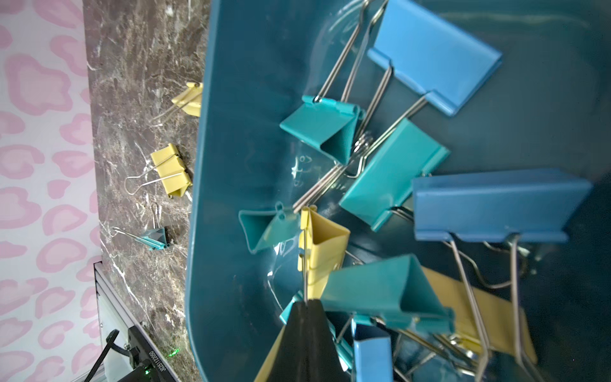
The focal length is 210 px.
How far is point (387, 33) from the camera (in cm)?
9.8
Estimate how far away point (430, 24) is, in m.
0.09
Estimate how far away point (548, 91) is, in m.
0.08
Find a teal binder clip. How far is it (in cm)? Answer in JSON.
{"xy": [281, 222], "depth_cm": 11.9}
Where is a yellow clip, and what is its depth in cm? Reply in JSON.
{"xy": [177, 183], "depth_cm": 23.2}
